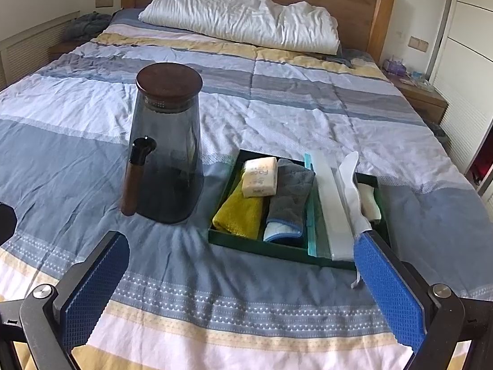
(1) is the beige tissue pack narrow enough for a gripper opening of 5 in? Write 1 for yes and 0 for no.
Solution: 1
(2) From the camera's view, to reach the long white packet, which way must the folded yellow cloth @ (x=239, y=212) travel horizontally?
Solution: right
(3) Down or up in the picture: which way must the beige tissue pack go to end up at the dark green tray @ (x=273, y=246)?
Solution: down
